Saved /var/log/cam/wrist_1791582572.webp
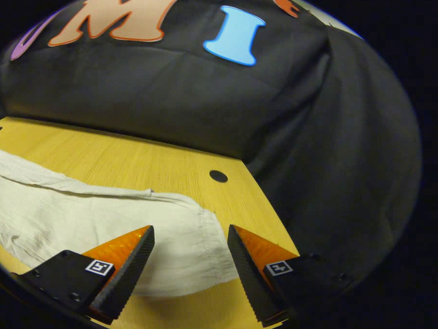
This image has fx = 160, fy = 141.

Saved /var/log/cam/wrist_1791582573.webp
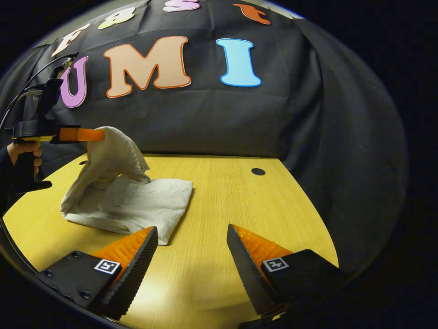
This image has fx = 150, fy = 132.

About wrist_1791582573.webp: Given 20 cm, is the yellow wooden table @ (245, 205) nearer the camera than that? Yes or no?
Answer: No
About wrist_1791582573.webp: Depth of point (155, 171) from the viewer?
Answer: About 53.4 cm
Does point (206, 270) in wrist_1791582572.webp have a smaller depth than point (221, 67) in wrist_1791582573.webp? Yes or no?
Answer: Yes
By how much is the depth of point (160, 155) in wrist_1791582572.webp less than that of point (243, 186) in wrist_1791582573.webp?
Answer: 6.9 cm
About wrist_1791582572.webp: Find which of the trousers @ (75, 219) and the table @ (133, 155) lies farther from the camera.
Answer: The table
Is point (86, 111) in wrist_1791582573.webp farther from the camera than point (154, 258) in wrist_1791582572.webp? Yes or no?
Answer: Yes
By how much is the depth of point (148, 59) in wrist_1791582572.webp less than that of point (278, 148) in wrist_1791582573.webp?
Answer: 36.5 cm
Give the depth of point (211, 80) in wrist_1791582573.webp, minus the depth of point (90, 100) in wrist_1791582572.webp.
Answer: 20.0 cm
